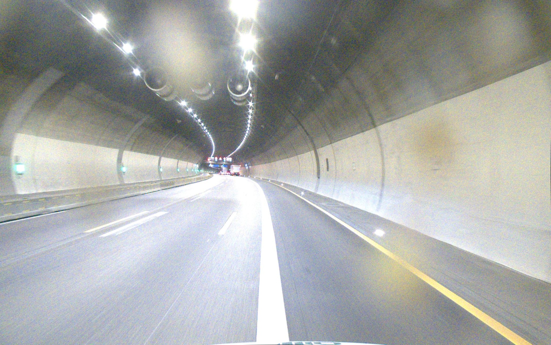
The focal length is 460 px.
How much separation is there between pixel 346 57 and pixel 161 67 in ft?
53.9

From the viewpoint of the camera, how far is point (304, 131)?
34.2 m

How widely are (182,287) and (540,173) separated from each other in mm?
5650

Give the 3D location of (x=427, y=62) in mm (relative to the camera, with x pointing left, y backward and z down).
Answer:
(-3262, -10238, -2253)

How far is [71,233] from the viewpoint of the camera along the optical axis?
11.2 meters

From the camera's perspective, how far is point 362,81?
1525 cm

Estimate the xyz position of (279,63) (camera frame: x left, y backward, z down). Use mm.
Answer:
(50, -23417, -5100)

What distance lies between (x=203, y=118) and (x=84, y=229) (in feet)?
160

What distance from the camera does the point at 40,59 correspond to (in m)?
20.6

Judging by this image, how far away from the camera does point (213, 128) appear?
75122 mm

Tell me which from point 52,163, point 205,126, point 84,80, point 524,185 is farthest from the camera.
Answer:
point 205,126

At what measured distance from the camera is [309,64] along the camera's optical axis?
19.5m

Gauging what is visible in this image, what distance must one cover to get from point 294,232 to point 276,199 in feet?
42.6

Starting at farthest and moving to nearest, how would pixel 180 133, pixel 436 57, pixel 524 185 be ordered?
pixel 180 133 > pixel 436 57 > pixel 524 185

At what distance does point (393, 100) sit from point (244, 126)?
5537cm

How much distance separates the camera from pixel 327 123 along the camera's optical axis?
82.1ft

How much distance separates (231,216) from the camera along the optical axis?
15.2 meters

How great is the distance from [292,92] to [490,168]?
755 inches

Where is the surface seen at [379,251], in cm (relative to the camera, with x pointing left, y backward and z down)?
(-192, -896, 150)

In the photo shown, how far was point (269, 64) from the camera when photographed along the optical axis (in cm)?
2472

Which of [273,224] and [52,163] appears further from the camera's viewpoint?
[52,163]

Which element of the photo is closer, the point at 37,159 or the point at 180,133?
the point at 37,159

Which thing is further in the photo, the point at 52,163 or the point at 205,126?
the point at 205,126
